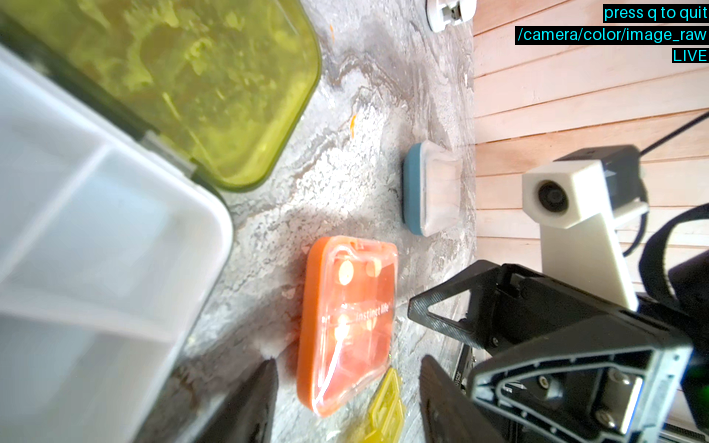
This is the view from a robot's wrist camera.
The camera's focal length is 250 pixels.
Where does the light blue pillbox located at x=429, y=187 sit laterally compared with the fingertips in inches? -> 2.4 to the right
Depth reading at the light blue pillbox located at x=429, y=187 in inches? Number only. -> 7.4
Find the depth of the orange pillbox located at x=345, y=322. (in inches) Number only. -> 4.2
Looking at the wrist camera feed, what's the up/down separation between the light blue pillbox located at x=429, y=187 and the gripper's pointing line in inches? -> 1.1 up
